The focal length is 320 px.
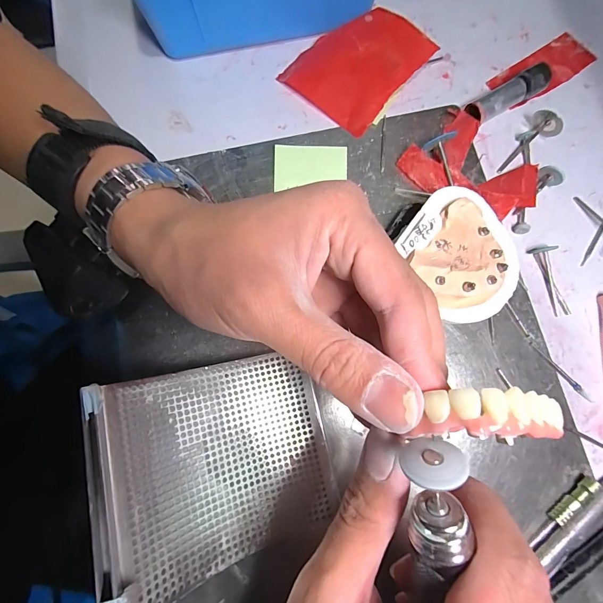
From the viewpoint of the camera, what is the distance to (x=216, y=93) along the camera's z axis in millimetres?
239

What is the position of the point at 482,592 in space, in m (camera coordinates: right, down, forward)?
(0.048, 0.078, 0.086)

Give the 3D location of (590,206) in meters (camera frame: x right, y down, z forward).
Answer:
(0.199, -0.066, 0.222)

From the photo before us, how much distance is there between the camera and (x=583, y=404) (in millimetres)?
199

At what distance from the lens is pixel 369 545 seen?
0.11 meters

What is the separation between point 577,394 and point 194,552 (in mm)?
235

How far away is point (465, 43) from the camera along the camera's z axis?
0.25 m

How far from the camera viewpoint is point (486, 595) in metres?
0.09

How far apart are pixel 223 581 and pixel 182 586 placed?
0.149 feet

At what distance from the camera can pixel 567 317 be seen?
20.9 cm

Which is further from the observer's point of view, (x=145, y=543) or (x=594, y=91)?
(x=594, y=91)

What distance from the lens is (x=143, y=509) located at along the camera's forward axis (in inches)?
5.56

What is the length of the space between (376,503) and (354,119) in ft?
0.77

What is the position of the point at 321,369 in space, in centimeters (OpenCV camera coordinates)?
(0.6, 2.2, 10.3)

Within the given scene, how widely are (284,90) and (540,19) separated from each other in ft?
0.68

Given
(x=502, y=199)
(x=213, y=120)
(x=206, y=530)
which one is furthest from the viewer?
(x=213, y=120)

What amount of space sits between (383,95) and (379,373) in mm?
214

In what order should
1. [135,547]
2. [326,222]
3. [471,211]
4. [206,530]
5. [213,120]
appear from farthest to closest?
[213,120]
[471,211]
[206,530]
[135,547]
[326,222]

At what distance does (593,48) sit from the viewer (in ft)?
0.80

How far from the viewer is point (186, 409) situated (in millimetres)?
168

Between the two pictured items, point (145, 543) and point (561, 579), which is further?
point (561, 579)

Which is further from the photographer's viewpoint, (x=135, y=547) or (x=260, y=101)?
(x=260, y=101)

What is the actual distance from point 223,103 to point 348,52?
0.10 m
